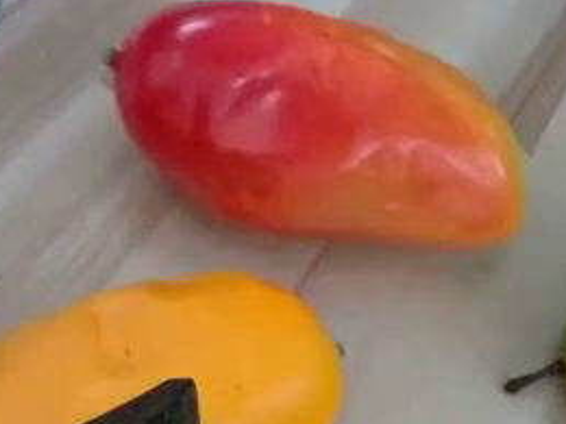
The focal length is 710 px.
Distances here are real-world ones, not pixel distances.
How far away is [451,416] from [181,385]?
13.0 centimetres

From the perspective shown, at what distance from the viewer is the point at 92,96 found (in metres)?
0.230

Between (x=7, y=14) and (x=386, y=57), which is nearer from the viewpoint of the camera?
(x=386, y=57)

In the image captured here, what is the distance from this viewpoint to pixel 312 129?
0.186 metres

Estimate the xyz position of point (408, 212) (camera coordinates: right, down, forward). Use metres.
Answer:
(0.034, 0.000, 0.190)

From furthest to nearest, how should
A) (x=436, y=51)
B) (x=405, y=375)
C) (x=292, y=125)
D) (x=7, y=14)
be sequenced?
(x=436, y=51), (x=7, y=14), (x=405, y=375), (x=292, y=125)

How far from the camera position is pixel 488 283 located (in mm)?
231

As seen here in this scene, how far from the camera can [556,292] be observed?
0.236 meters

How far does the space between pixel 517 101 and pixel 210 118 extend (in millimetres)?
137

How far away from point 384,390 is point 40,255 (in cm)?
10.6

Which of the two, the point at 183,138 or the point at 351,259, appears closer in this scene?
the point at 183,138

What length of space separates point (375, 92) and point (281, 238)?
0.188 feet

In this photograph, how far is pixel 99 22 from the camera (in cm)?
24.2

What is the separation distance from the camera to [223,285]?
18.3 cm

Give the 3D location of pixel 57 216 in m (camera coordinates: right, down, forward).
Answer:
(-0.063, 0.002, 0.211)

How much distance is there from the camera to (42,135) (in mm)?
221

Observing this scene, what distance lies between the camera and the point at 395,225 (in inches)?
7.57

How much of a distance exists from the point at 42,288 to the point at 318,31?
0.102 m

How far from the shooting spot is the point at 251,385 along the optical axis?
169 millimetres

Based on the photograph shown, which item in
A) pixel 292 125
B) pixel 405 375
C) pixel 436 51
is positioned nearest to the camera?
pixel 292 125

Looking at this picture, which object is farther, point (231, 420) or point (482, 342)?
point (482, 342)

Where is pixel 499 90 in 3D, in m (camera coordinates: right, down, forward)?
(0.084, -0.047, 0.268)

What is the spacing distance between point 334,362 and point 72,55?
0.418 ft
